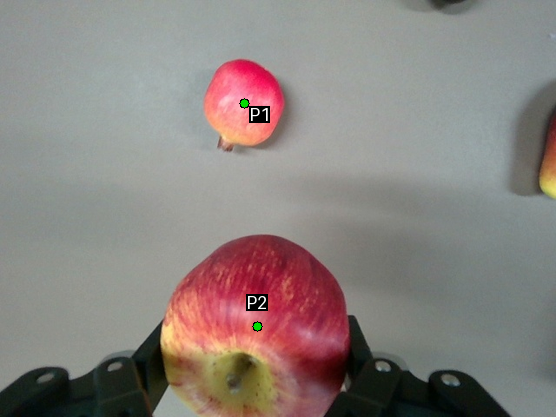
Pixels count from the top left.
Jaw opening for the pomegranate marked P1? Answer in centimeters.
7.5 cm
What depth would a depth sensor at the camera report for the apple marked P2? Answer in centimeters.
10.9 cm
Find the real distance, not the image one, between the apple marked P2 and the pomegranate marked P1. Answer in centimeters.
23.6 cm
